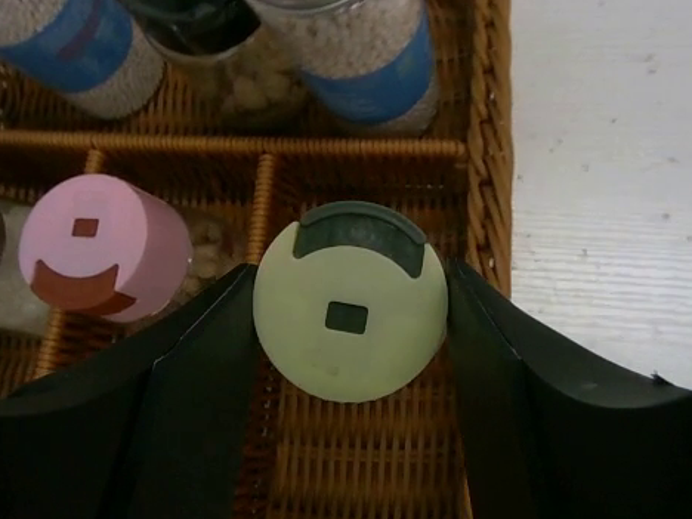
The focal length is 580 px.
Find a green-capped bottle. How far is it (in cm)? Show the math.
Pixel: (352, 317)
Edge pixels: (350, 201), (350, 401)
Size in pixels = 401 − 201 = 200 px
True size ≈ 4.3 cm
Distance = focal length × true size / size in pixels = 580 × 4.3 / 200 = 12.5 cm
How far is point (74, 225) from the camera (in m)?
0.191
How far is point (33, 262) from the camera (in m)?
0.190
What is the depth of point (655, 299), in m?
0.274
